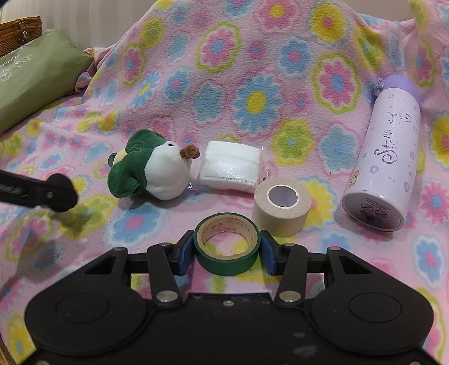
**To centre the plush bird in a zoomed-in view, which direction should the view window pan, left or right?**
left

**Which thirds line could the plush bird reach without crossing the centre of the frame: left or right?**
left

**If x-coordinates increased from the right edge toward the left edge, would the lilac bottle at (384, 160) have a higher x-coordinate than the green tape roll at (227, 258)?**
no

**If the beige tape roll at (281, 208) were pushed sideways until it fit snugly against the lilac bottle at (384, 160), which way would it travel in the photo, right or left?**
right

